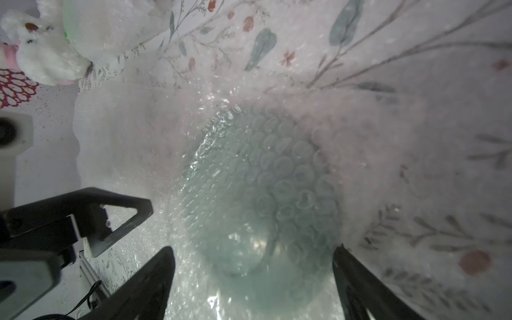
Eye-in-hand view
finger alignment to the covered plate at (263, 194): Right: 7mm and up: 1mm
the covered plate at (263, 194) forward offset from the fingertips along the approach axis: 51mm
